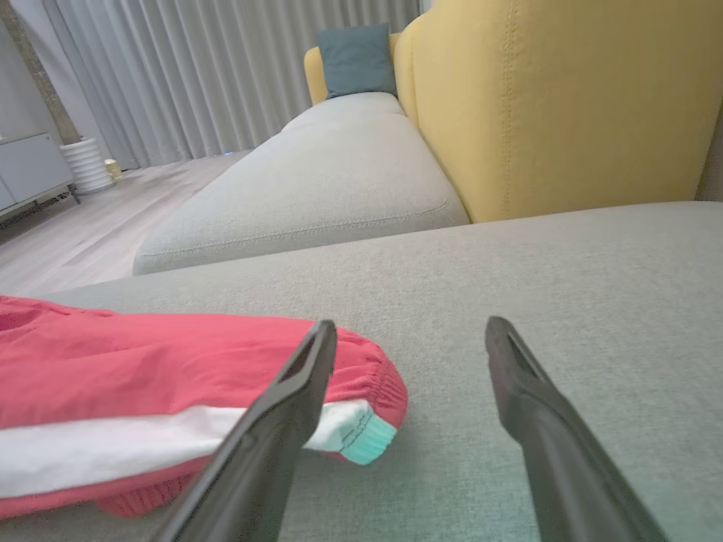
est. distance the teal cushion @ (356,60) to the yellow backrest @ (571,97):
236 cm.
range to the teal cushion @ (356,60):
248 cm.
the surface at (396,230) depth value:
57 cm.
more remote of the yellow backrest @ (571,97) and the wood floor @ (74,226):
The wood floor.
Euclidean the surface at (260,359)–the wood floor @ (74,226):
266 cm.
